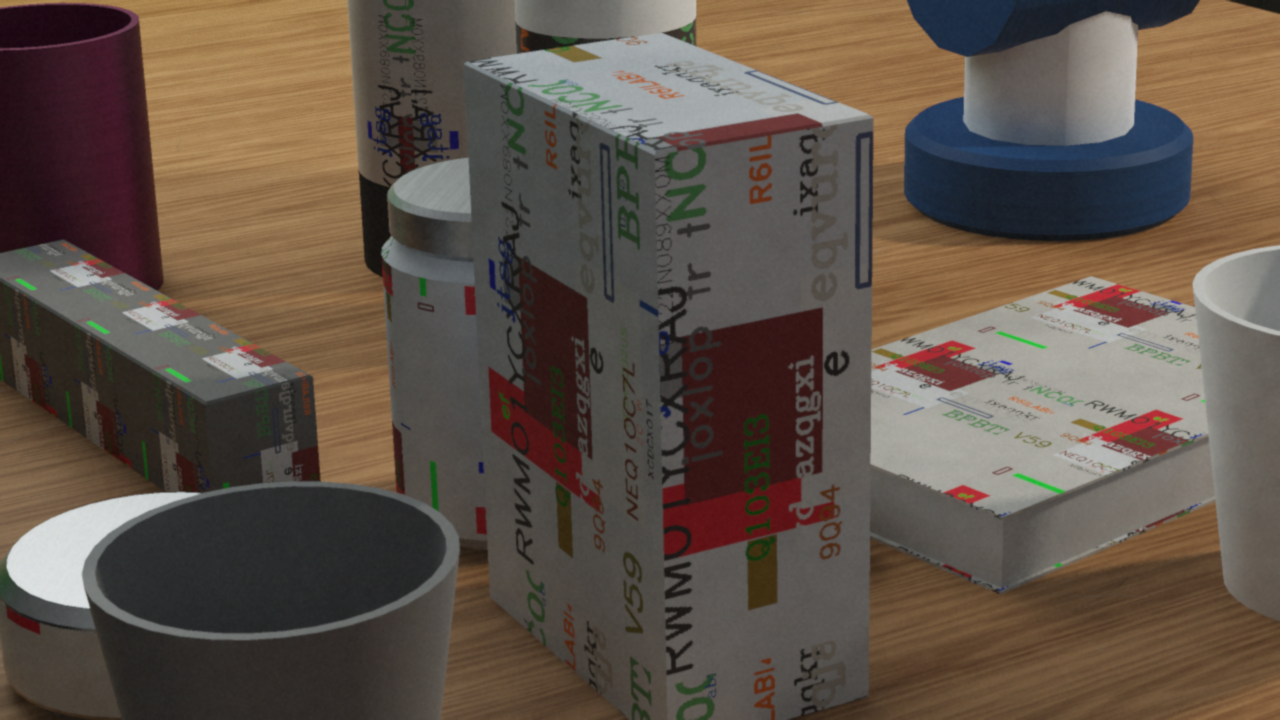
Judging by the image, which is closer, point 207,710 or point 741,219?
point 207,710

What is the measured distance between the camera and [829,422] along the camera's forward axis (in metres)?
0.65

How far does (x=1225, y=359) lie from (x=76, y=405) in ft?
1.30

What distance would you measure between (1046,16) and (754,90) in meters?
0.41

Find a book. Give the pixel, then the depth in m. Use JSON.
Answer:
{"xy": [1038, 432], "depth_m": 0.792}

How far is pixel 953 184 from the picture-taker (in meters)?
1.06

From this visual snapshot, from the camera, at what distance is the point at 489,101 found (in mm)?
680

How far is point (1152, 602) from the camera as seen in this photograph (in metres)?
0.73

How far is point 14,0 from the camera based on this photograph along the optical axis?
1552mm

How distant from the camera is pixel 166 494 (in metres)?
0.74

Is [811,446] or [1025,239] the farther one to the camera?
[1025,239]

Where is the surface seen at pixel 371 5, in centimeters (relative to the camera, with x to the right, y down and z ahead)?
(-10.5, -13.8, 98.8)

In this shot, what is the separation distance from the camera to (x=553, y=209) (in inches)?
25.84

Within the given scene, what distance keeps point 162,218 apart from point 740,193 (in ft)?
1.81

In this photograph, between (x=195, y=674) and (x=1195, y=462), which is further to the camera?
(x=1195, y=462)

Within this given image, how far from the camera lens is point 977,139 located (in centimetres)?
107.5

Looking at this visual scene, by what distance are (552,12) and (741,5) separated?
0.60m

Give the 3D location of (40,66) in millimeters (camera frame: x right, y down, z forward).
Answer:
(-226, -111, 956)
